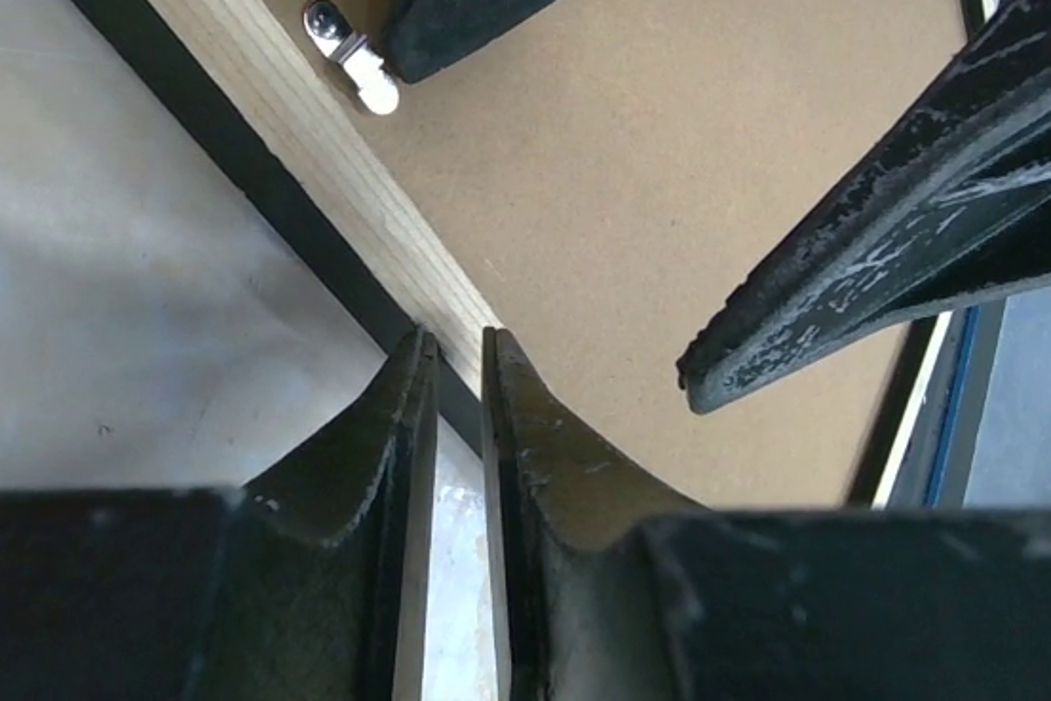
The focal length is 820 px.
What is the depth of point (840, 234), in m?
0.09
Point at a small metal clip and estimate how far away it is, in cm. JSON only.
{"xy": [341, 44], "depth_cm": 14.1}
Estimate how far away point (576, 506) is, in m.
0.07
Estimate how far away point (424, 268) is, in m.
0.15
